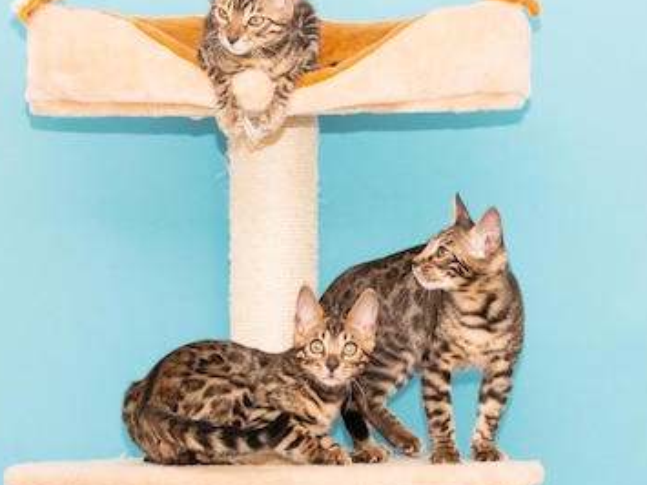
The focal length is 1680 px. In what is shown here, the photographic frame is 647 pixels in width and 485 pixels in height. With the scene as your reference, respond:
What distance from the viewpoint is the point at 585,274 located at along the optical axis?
290 centimetres

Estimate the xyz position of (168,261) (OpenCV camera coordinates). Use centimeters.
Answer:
(-27, 3, 289)

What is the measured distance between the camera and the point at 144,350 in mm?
2876

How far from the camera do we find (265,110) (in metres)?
2.37

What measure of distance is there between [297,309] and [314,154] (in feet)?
1.00

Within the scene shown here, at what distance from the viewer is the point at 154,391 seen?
237cm

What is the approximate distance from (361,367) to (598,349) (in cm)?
65

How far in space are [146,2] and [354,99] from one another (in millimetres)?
664

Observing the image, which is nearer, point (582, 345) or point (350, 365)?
point (350, 365)

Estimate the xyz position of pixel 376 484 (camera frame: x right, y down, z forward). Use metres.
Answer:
(0.07, 0.32, 2.24)

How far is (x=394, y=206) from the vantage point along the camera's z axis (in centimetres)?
291

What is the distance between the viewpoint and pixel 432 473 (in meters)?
2.25

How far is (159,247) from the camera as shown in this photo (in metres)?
2.89

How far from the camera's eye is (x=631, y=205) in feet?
9.51

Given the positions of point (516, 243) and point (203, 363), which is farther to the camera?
point (516, 243)

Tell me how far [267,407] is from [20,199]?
2.39 feet

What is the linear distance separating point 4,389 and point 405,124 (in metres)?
0.83

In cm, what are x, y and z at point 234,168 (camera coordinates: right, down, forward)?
(-14, -11, 257)

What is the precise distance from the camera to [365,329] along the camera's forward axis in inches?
94.4

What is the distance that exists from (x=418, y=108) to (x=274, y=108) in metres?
0.20

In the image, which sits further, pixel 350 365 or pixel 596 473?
pixel 596 473
